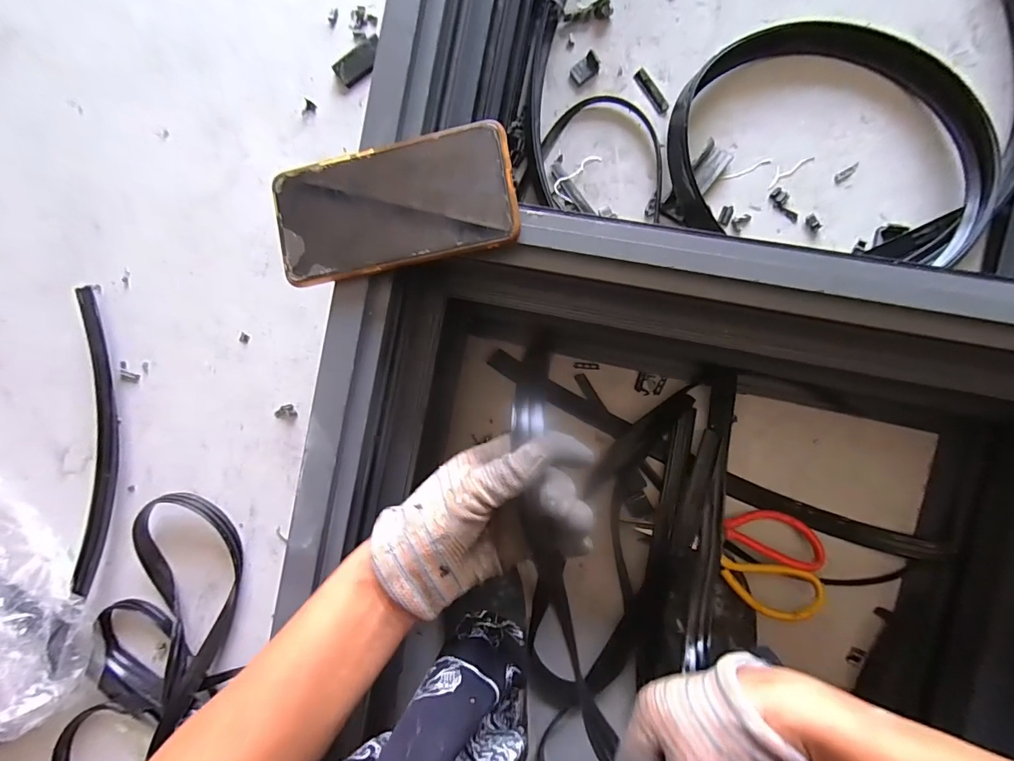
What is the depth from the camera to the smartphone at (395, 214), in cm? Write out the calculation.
Edges: (277, 228), (512, 177)
Physical span parallel to the image plane ≈ 15.2 cm
Span in the image = √((512 − 277)² + (228 − 177)²) = 240 px
Focal length ≈ 440 px
Depth = focal length × physical span ÷ span in the image = 440 × 15.2 ÷ 240 = 27.9 cm
